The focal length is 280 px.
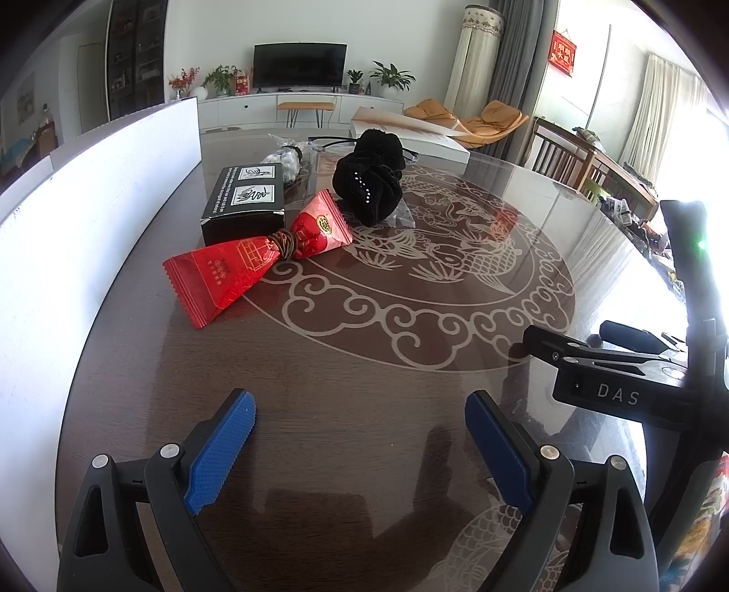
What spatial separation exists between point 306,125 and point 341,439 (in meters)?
2.818

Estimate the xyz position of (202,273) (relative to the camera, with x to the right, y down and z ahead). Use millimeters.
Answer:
(-87, -24, 139)

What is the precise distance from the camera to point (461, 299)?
0.605 ft

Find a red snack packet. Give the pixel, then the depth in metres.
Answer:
[255, 262], 0.151 metres

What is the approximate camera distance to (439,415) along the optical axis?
0.129 metres

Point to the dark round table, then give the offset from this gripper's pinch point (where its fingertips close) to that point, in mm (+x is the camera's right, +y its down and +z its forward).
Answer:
(364,364), offset (4, -10, 13)

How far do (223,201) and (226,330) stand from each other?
0.095 m

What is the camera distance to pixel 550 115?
1535 mm

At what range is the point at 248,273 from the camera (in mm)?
151

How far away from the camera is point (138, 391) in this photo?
111mm

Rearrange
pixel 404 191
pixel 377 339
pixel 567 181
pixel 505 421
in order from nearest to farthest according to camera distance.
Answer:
1. pixel 505 421
2. pixel 377 339
3. pixel 404 191
4. pixel 567 181

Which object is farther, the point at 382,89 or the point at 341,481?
the point at 382,89

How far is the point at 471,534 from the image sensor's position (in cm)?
8.9

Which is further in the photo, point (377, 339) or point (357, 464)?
point (377, 339)

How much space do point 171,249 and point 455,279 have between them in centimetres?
22.2

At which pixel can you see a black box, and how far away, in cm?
[243,205], 16.6 cm

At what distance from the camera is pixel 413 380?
14.0 cm

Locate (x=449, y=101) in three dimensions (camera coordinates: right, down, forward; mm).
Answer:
(903, -2113, 2049)

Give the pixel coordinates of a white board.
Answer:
(91, 219)

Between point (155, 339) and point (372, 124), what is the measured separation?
1.643 ft

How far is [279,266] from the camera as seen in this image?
0.183 metres
